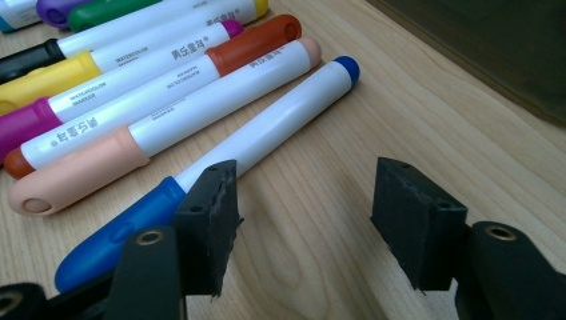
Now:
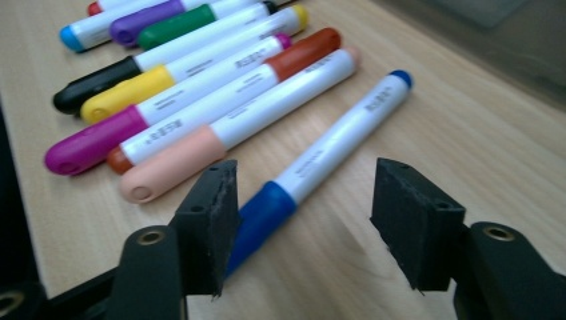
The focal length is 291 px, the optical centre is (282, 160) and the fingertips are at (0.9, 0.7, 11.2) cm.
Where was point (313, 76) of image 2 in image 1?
[258, 71]
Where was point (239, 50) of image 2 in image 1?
[180, 37]
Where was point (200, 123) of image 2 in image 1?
[119, 123]
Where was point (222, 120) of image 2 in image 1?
[144, 121]
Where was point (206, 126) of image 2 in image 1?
[124, 127]
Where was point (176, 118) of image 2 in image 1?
[92, 116]
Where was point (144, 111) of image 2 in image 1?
[57, 106]
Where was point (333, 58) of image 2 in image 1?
[284, 50]
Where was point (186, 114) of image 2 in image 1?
[104, 111]
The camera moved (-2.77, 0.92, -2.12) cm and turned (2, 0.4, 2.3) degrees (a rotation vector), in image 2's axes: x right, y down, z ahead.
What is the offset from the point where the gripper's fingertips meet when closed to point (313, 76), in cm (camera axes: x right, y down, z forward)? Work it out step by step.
In image 1: (258, 71)
Lens distortion: small
With the camera's turn undone = (258, 71) rotated by (-2, -0.4, -2.3) degrees = (253, 83)
Shift in x = 253 - 313 = -60 px
Pixels from centre = 253 - 282 = -29 px
Depth = (focal length · move right - pixels from centre · move ahead) / shift = (291 · (-2.77) - (-29) · (-2.12)) / (-60) = (-806.07 - 61.48) / (-60) = -867.55 / (-60) = 14.5 cm
Right of the camera = (x - centre x) · depth / focal length = (313 - 282) · 14.5 / 291 = 1.5 cm
Down from the camera = (y - centre y) · depth / focal length = (76 - 160) · 14.5 / 291 = -4.2 cm
Offset = (right, down, depth) - fingertips = (1.5, -4.2, 14.5) - (0.9, 0.7, 11.2) = (0.6, -4.9, 3.3) cm
Between the fingers? no
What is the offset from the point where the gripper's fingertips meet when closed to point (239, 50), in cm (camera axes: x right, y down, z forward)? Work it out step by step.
In image 1: (180, 37)
Lens distortion: small
With the camera's turn undone = (180, 37) rotated by (-2, -0.4, -2.3) degrees = (175, 53)
Shift in x = 175 - 239 = -64 px
Pixels from centre = 175 - 282 = -107 px
Depth = (focal length · move right - pixels from centre · move ahead) / shift = (291 · (-2.77) - (-107) · (-2.12)) / (-64) = (-806.07 - 226.84) / (-64) = -1032.91 / (-64) = 16.1 cm
Right of the camera = (x - centre x) · depth / focal length = (239 - 282) · 16.1 / 291 = -2.4 cm
Down from the camera = (y - centre y) · depth / focal length = (50 - 160) · 16.1 / 291 = -6.1 cm
Offset = (right, down, depth) - fingertips = (-2.4, -6.1, 16.1) - (0.9, 0.7, 11.2) = (-3.3, -6.8, 4.9) cm
Between the fingers? no
